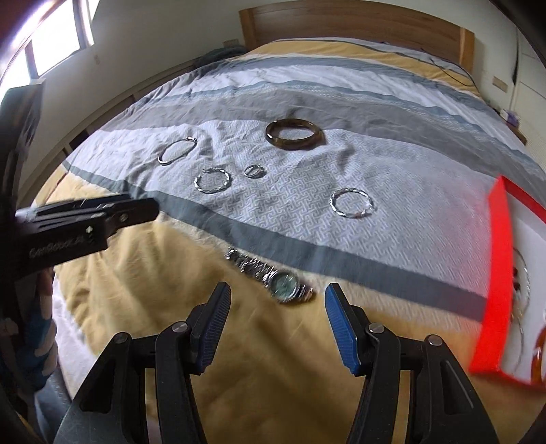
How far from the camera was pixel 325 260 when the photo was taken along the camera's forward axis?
0.493 feet

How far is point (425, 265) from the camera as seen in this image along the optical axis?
13.2 cm

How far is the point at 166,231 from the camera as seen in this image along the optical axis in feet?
0.596

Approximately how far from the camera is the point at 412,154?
8.22 inches

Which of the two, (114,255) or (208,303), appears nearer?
(208,303)

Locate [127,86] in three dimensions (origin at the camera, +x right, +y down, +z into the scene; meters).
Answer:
(-1.090, -1.055, 0.946)

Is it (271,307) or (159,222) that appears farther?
(159,222)

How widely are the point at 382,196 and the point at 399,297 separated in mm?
97

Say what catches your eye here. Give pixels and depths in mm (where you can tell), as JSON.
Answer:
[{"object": "dark brown bangle", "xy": [295, 134]}, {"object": "twisted silver hoop", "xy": [212, 181]}, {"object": "red box", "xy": [495, 274]}, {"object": "thin silver bangle", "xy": [177, 150]}, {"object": "green dial", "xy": [284, 287], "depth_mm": 143}, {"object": "window", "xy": [52, 37]}]

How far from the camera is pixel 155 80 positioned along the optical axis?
3.716ft

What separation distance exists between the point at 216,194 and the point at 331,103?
0.897 ft

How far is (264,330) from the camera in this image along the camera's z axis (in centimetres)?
12.4

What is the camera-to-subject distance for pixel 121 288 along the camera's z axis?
5.75 inches

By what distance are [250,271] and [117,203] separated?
10.5 centimetres

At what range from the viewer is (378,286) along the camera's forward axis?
0.432ft

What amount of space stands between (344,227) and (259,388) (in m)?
0.133

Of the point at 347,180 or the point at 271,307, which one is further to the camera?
the point at 347,180

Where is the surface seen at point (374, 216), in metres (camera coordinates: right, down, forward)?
(0.083, -0.014, 0.166)
